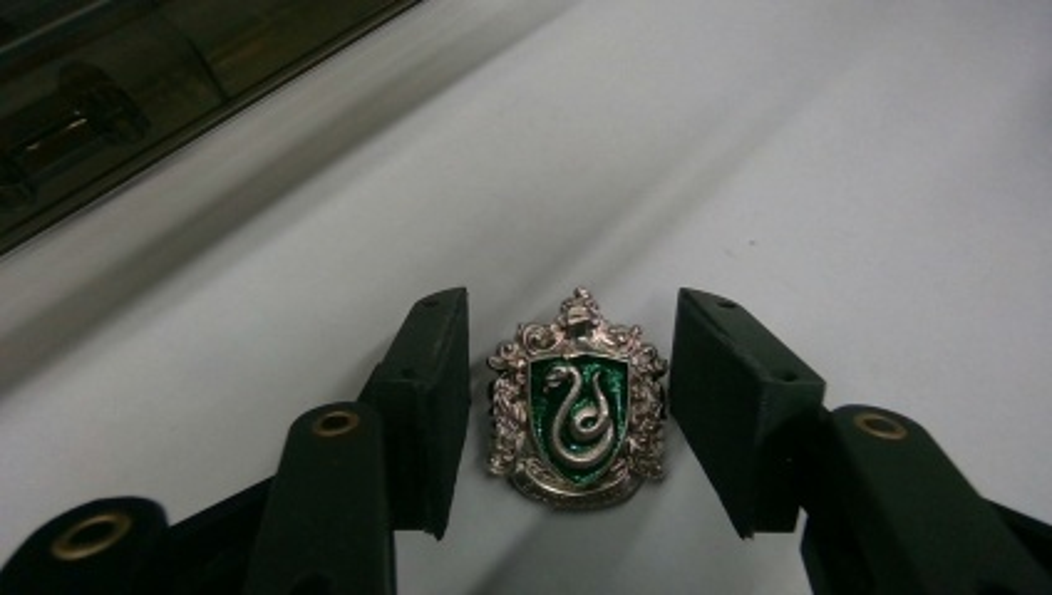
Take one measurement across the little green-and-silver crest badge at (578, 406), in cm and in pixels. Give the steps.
Physical size ≈ 4.1 cm
Opposite edges: (578, 291), (578, 506)
Apparent size = 506 - 291 = 215 px
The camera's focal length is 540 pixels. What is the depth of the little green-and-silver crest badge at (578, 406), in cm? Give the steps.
Distance from the camera = focal length × physical size / apparent size = 540 × 4.1 / 215 = 10.3 cm
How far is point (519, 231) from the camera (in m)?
0.13
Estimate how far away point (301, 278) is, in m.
0.12
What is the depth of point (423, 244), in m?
0.13
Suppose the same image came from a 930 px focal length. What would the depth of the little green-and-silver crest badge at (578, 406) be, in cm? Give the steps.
Distance from the camera = focal length × physical size / apparent size = 930 × 4.1 / 215 = 17.7 cm
